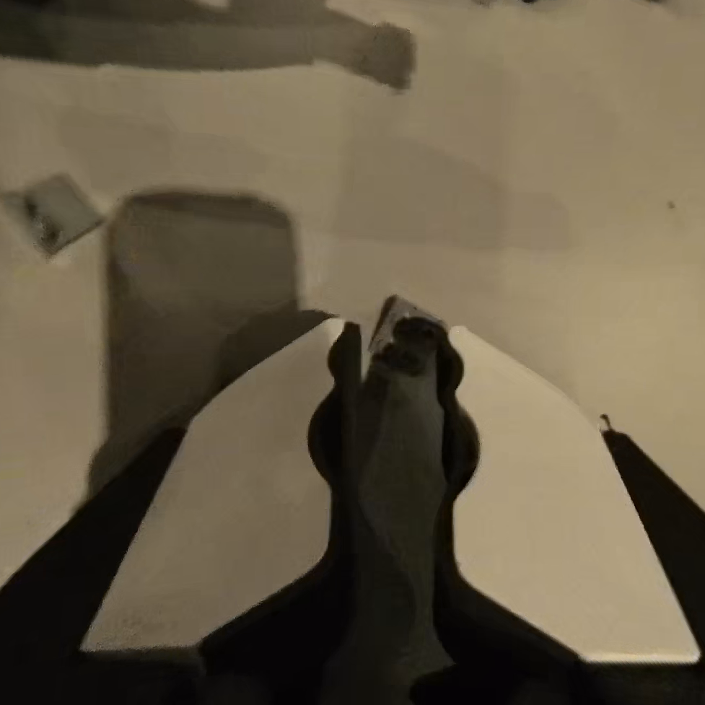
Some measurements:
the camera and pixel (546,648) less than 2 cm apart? no
